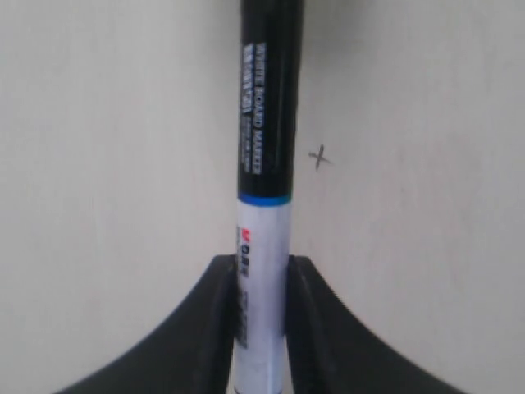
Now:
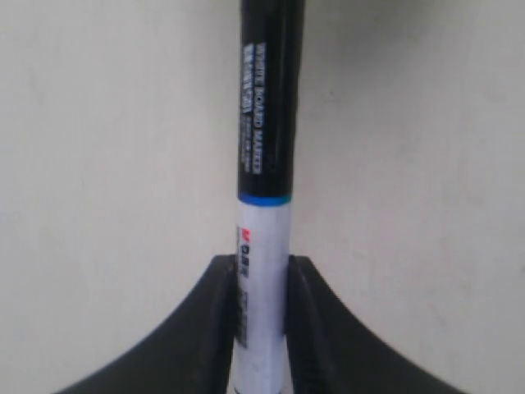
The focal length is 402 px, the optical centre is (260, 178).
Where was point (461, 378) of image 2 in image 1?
[501, 80]
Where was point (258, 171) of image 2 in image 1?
moved
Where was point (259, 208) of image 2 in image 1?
moved
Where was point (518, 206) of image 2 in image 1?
out of view
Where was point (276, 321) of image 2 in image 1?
moved
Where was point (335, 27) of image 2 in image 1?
out of view
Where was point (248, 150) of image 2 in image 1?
moved
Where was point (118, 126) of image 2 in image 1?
out of view
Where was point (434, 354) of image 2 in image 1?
[469, 54]
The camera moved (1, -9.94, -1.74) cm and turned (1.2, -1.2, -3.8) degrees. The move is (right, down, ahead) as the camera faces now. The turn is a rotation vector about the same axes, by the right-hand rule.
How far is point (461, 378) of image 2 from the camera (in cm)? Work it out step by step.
Same point in image 1: (501, 80)
Lens distortion: small
With the camera's turn undone = (501, 80) rotated by (-1.2, 1.2, 3.8) degrees = (517, 104)
Disparity in y = 104 - 378 = -274 px
Pixels from centre = 104 - 178 = -74 px
Depth = (focal length * move down - pixels from centre * move ahead) / disparity = (402 * (-9.94) - (-74) * (-1.74)) / (-274) = (-3995.88 - 128.76) / (-274) = -4124.64 / (-274) = 15.1 cm
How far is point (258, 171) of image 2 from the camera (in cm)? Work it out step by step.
Same point in image 1: it moved, so can't triangulate
Depth by eye: about 9.6 cm
